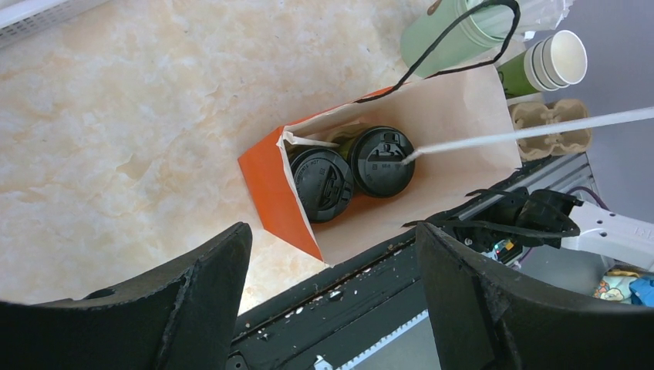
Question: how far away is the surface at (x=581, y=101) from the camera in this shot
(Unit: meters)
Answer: Approximately 0.649 m.

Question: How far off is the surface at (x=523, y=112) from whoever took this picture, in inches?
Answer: Looks like 24.5 in.

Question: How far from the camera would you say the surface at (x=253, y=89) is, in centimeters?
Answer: The surface at (x=253, y=89) sits about 49.5 cm away.

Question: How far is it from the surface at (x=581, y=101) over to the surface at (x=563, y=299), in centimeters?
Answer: The distance is about 75.9 cm.

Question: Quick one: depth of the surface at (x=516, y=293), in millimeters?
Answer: It's 69 mm away.

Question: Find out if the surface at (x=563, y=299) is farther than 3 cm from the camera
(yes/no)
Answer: yes

